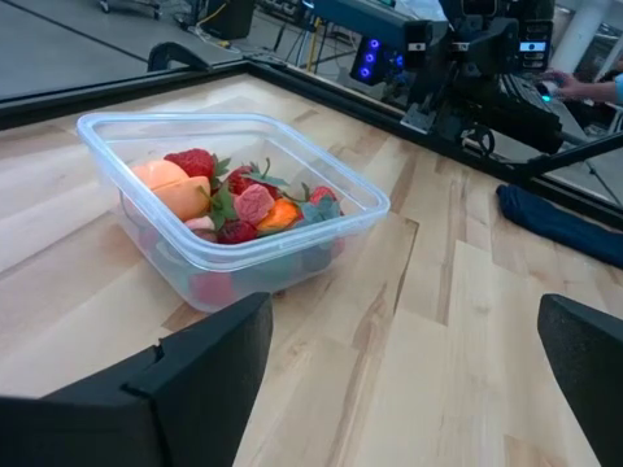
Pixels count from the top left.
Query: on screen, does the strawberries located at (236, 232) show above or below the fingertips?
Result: above
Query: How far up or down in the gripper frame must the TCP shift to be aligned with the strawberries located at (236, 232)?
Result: down 0.045 m
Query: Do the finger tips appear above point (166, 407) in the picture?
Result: yes
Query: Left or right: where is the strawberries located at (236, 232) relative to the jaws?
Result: left
